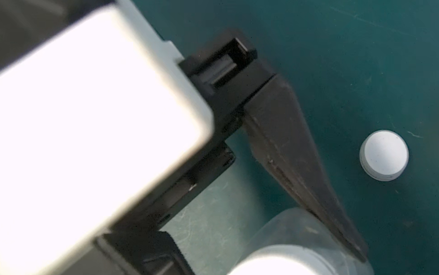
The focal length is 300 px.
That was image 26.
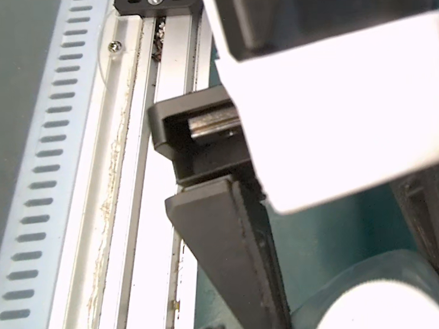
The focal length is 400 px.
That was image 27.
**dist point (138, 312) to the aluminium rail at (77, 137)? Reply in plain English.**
I get 13.2 centimetres.

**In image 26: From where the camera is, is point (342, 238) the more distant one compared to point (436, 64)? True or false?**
false

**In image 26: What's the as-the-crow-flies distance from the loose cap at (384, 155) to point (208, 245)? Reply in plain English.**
approx 16.4 centimetres

